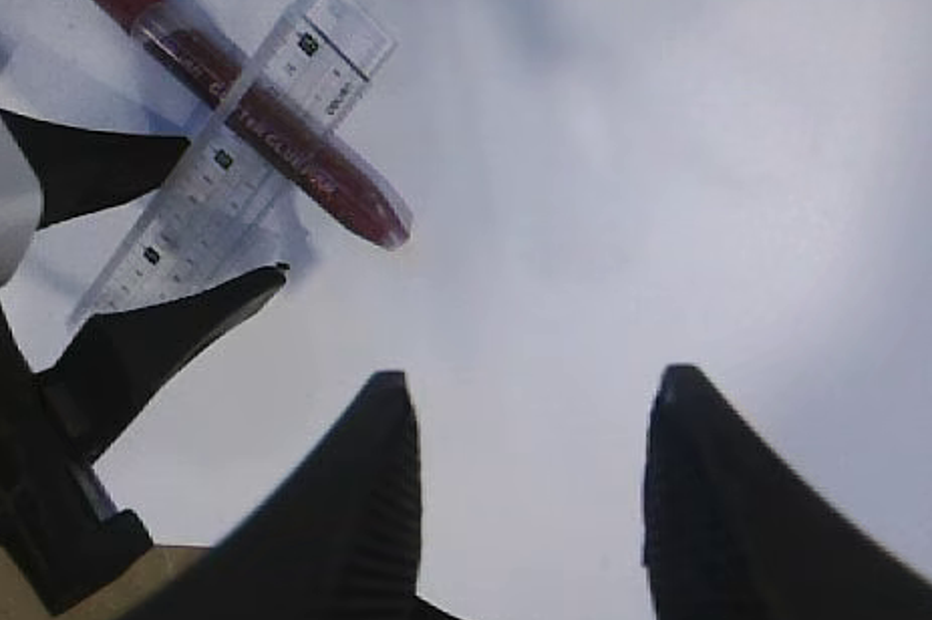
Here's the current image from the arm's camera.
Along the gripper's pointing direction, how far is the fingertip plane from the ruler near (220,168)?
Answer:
Along the gripper's pointing direction, the ruler near (220,168) lies ahead of the fingertips by 172 millimeters.
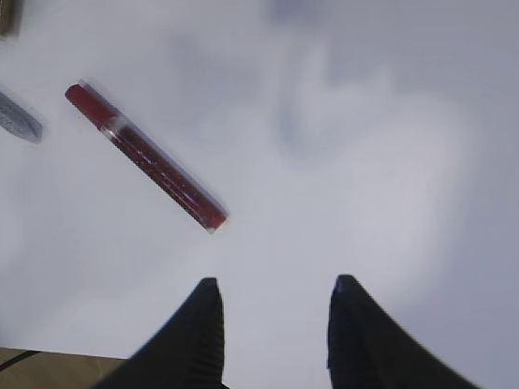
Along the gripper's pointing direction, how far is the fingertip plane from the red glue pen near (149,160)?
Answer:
Along the gripper's pointing direction, the red glue pen near (149,160) lies ahead of the fingertips by 177 millimeters.
